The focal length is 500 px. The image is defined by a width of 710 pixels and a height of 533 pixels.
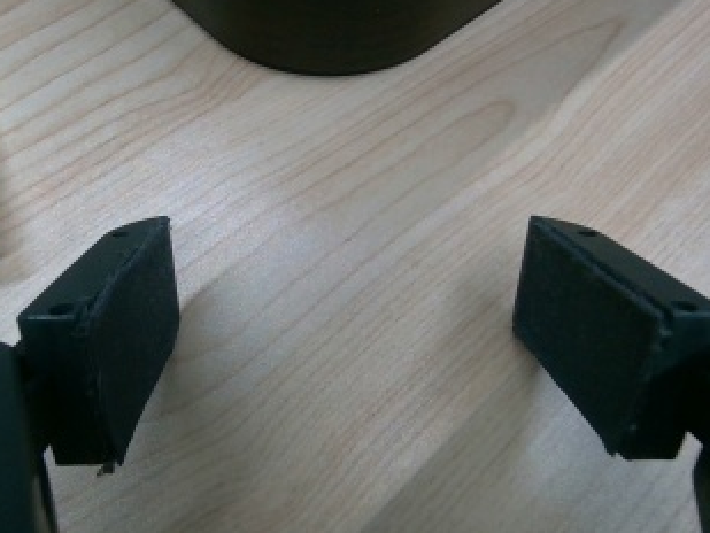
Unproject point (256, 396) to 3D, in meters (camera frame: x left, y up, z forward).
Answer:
(0.019, -0.025, 0.096)

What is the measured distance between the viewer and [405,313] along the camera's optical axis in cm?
10.6

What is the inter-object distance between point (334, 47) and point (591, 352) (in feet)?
0.296

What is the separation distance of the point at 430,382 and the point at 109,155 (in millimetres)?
90

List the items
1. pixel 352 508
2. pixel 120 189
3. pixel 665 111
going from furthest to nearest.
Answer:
pixel 665 111 > pixel 120 189 > pixel 352 508

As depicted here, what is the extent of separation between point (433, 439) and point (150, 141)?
0.093 metres

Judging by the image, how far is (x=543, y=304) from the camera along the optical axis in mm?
89

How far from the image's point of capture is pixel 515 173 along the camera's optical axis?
124 mm

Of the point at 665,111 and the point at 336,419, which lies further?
the point at 665,111

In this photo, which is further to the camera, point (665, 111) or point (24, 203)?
point (665, 111)

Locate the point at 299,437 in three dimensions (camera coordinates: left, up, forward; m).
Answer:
(0.011, -0.032, 0.094)

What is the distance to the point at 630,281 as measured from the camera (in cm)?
7.2

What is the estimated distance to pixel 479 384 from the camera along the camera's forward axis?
0.101m

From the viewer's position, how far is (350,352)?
0.333 ft

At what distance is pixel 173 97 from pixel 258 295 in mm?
59

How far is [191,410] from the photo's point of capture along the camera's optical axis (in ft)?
0.307

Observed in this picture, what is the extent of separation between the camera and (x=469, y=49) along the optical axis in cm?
14.0

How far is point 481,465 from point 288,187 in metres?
0.071

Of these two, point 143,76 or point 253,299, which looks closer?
point 253,299

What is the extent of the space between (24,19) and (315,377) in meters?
0.130

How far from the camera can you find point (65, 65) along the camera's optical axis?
0.126 meters

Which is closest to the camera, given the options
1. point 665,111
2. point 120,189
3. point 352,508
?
point 352,508

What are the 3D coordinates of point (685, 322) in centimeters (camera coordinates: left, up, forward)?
(-4.1, -0.7, 6.6)
